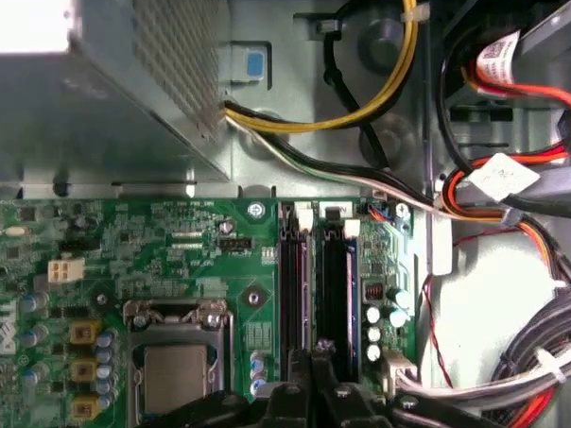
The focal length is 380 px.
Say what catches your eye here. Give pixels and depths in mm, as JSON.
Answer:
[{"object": "green motherboard", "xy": [174, 243], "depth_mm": 185}, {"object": "silver processor socket", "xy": [178, 369], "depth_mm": 178}]

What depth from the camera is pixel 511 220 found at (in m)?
0.16

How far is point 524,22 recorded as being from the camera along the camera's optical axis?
0.12m

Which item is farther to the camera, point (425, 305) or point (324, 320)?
point (425, 305)

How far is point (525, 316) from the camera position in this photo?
20.4 cm

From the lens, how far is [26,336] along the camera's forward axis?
0.580 ft

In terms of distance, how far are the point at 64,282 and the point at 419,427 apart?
0.16 metres

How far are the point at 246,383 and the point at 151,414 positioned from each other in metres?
0.05

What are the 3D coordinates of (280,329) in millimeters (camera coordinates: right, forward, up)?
(-3, 182, -56)

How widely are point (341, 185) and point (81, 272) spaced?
0.14 m

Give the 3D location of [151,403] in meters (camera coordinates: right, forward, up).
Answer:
(-0.064, 0.177, -0.091)

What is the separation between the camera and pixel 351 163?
0.648 feet

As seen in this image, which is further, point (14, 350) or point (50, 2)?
point (14, 350)

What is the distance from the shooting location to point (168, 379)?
0.18 m

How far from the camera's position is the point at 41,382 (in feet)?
0.59

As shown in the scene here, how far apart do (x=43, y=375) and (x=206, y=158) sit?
14.4 cm

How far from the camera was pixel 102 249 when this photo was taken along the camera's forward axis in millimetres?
184

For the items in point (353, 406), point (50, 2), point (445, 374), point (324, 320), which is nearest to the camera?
point (50, 2)
